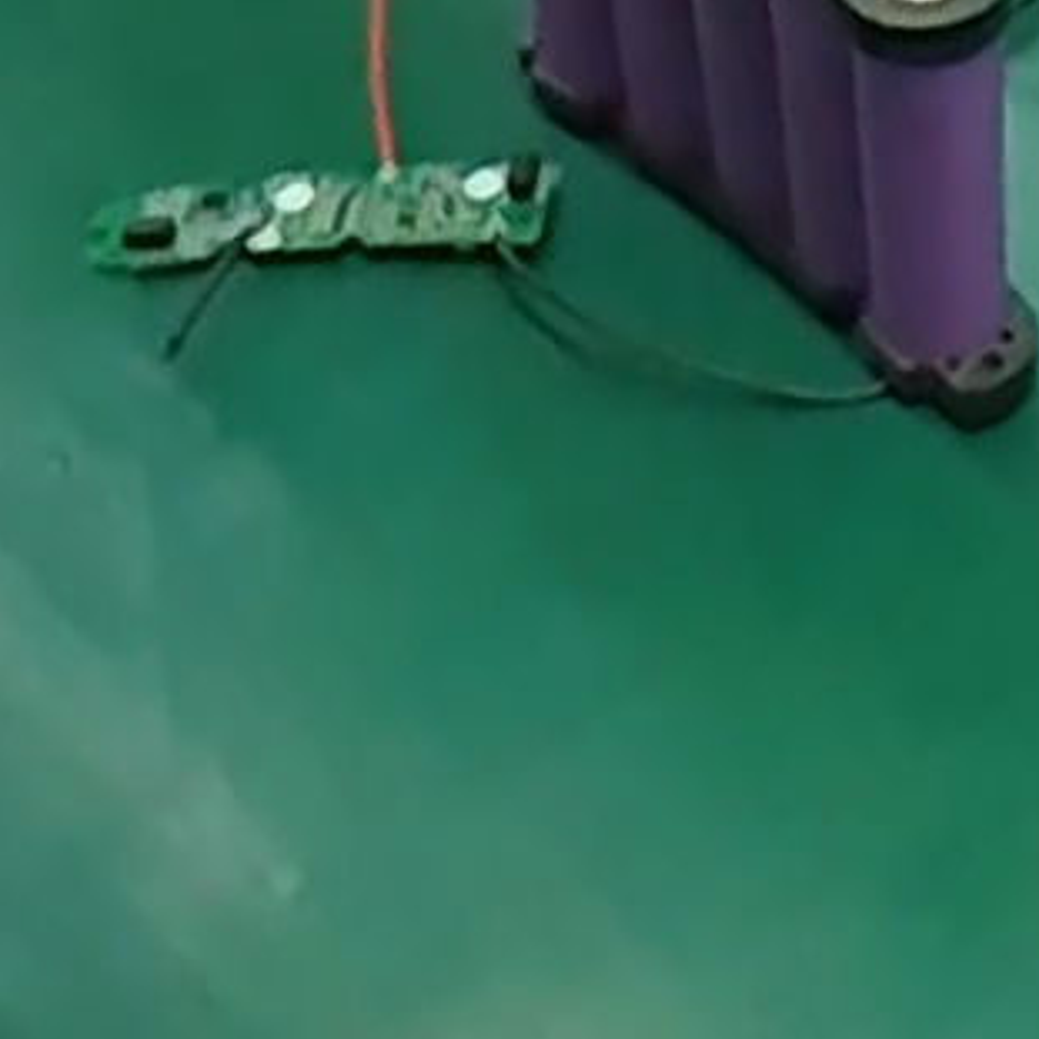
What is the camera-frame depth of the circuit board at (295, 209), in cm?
39.7
